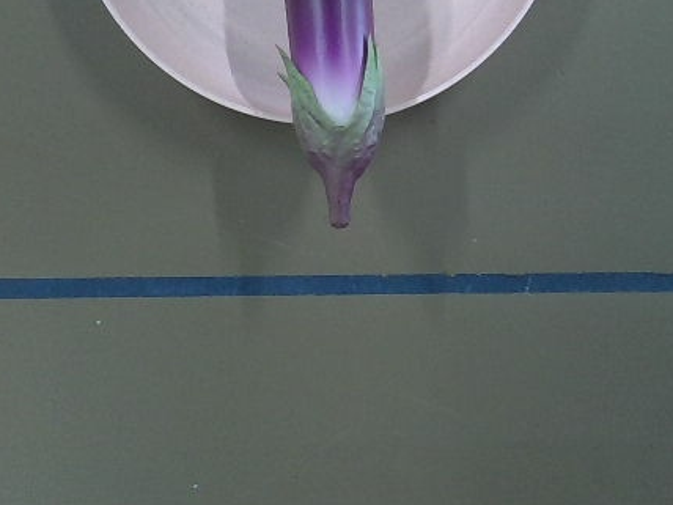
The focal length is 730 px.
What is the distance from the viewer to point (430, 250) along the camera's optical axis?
369 mm

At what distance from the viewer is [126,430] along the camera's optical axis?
14.57 inches

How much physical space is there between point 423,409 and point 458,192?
0.11 meters

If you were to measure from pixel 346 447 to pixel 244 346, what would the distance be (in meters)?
0.07

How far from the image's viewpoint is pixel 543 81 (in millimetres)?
364

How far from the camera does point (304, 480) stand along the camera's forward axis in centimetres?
37.5

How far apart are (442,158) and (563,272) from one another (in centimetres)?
8.4

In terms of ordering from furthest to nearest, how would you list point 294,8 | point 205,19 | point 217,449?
point 217,449, point 205,19, point 294,8

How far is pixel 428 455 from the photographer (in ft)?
1.23

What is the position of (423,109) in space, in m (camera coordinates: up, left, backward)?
(0.071, -0.043, -0.363)

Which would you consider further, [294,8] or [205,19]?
[205,19]

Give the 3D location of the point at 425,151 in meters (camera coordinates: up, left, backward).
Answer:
(0.050, -0.044, -0.365)

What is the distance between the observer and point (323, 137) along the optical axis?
0.971 ft

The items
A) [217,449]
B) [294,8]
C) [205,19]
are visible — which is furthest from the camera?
[217,449]

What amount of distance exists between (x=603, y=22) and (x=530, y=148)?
7.2 centimetres

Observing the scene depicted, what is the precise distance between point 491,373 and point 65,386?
8.46 inches

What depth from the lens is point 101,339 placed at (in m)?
0.37

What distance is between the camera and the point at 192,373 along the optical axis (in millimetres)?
369

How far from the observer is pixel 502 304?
372 millimetres

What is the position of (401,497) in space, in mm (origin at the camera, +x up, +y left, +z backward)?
(-124, -33, -377)

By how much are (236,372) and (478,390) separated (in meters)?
0.12

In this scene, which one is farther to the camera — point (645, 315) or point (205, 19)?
point (645, 315)
